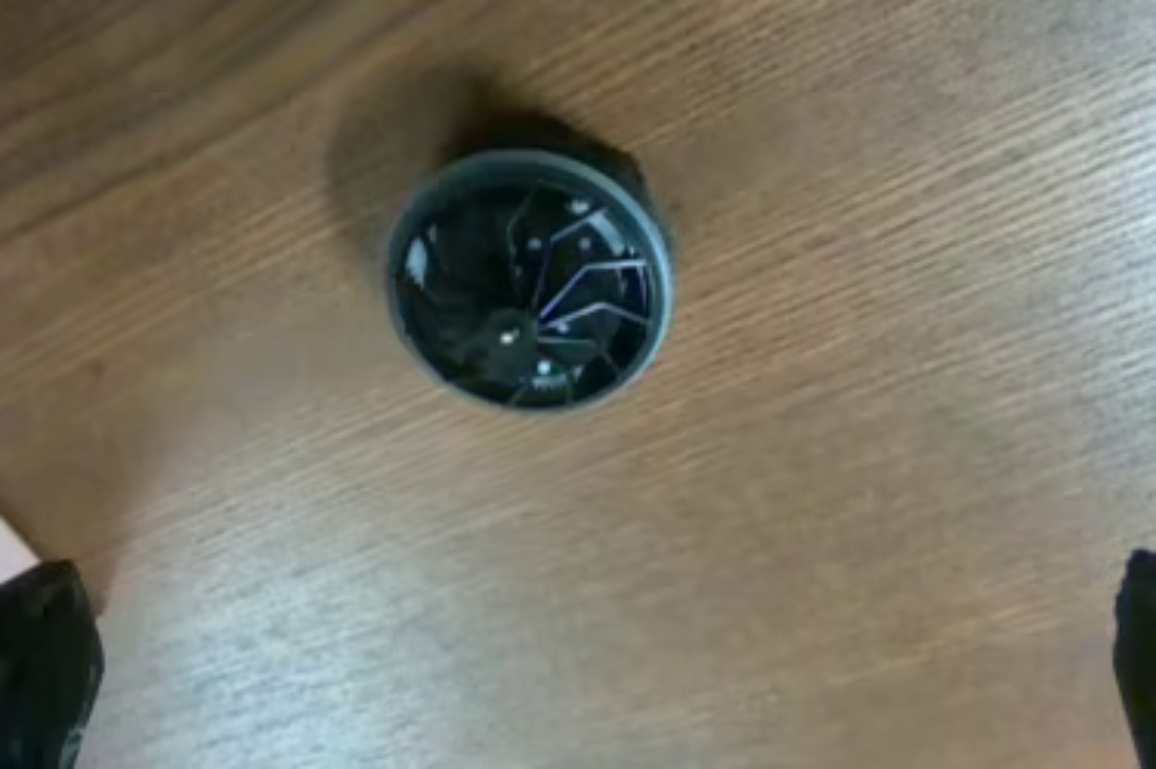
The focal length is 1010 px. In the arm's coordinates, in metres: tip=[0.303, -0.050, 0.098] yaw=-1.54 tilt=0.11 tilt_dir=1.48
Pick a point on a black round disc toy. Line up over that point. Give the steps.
Black round disc toy: pixel (530, 251)
Spot straight below the gripper: (637, 250)
Gap right in the image ≈ -0.019 m
Gap up in the image ≈ 0.000 m
Image right, in the arm's axes = (cos(yaw), sin(yaw)) = (cos(-1.54), sin(-1.54)) = (0.031, -1.000)
Image up, in the arm's axes = (-sin(yaw), cos(yaw)) = (1.000, 0.031)
Move = gap right × image right + gap up × image up = -0.019 × (0.031, -1.000) + 0.000 × (1.000, 0.031) = (-0.001, 0.019) m
Target = tip + move = (0.303, -0.050) + (-0.001, 0.019) = (0.302, -0.031) m
Distance to move = √((-0.001)² + 0.019²) = 0.019 m
Lined up already (within 0.02 m)? 0.019 < 0.02, so yes
